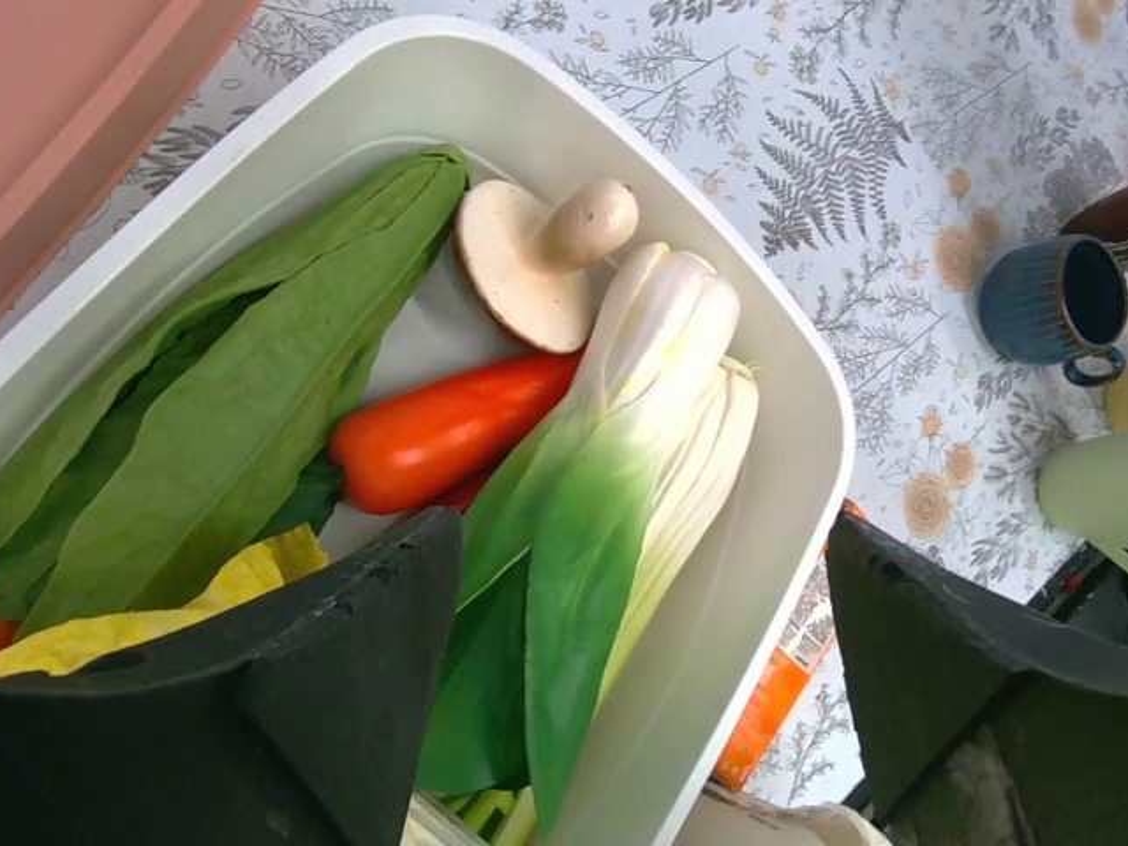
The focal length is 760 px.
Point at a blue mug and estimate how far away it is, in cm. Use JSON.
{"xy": [1054, 289], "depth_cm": 47.0}
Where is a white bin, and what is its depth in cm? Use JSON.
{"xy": [430, 78], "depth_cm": 29.5}
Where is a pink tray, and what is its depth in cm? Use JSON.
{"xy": [46, 87], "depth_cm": 27.2}
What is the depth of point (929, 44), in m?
0.52
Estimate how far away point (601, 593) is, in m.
0.28
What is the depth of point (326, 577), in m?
0.10
